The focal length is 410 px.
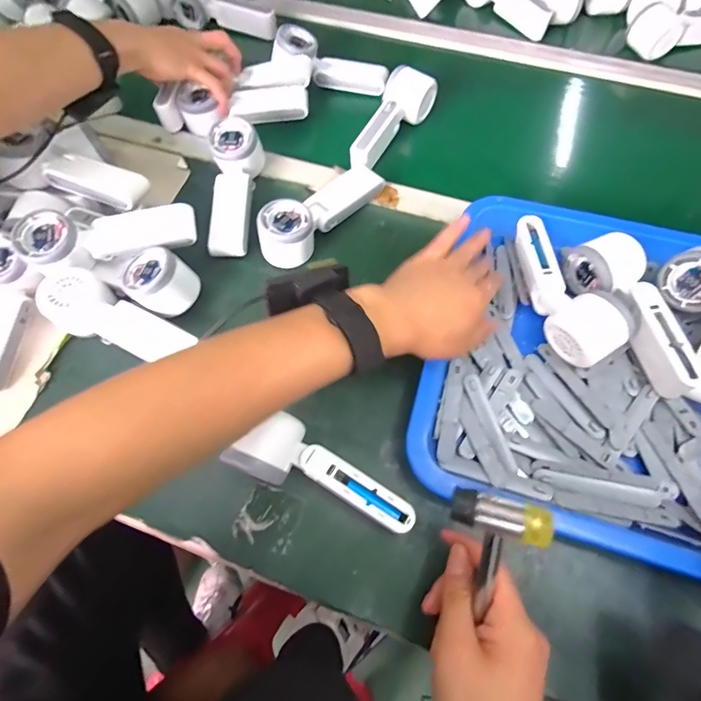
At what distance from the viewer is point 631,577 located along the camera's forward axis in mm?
348

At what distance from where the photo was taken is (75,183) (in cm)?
45.5

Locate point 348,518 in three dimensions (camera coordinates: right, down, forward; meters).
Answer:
(-0.002, 0.146, 0.373)

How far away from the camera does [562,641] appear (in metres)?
0.34

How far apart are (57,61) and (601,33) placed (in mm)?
824

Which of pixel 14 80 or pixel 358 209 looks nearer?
pixel 14 80

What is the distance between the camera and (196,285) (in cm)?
43.8

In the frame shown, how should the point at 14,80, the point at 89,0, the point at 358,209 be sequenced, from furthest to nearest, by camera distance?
the point at 89,0 > the point at 358,209 > the point at 14,80

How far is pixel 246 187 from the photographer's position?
19.09 inches

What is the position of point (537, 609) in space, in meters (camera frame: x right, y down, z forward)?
(0.149, 0.205, 0.343)

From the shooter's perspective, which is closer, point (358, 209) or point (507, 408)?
point (507, 408)

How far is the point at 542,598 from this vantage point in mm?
345

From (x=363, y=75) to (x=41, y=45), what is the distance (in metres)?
0.40

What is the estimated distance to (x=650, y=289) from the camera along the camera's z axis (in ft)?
1.28

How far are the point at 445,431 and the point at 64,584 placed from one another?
529 mm

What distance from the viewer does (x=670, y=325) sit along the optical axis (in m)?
0.38

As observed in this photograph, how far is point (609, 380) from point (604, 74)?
54.5cm

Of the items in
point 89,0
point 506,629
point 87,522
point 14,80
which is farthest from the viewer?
point 89,0

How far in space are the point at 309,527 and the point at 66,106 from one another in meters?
0.49

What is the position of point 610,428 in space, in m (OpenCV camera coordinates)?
(0.233, 0.069, 0.376)

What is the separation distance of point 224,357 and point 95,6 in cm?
73.7

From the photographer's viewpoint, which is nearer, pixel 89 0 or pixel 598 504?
pixel 598 504

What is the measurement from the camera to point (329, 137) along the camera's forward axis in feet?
2.00
